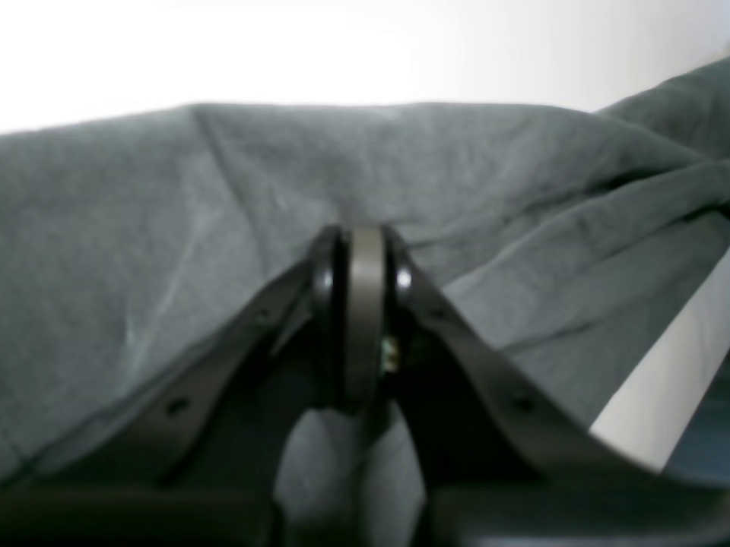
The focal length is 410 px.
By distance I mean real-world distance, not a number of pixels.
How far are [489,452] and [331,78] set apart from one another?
0.11 metres

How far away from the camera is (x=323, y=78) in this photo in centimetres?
12.3

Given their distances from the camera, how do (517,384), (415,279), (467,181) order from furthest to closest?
(467,181) → (415,279) → (517,384)

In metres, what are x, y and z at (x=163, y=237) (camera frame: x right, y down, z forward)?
(-0.045, -0.008, 0.092)

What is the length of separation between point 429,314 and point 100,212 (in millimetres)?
70

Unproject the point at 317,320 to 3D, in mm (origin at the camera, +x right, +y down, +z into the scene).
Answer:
(-11, 11, 94)

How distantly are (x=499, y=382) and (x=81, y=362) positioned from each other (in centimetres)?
8.0

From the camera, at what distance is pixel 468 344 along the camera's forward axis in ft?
0.25

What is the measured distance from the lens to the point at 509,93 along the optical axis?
177 millimetres

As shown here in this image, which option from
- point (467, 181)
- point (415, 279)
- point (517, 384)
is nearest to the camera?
point (517, 384)

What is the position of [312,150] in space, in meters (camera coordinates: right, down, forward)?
(-0.014, -0.033, 0.113)

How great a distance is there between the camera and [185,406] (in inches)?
2.42

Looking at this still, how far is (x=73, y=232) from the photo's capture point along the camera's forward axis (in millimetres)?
79

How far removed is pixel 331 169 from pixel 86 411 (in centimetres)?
8.2

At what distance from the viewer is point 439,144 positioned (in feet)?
0.45

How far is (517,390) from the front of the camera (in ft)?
0.22

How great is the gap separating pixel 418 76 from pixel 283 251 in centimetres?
8.3

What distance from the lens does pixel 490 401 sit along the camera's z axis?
0.06m

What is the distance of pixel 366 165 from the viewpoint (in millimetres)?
123

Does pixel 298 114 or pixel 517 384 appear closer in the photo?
pixel 517 384

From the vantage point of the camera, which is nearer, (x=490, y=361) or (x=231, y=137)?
(x=490, y=361)

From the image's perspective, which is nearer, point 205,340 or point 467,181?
point 205,340

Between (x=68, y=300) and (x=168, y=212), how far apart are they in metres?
0.03
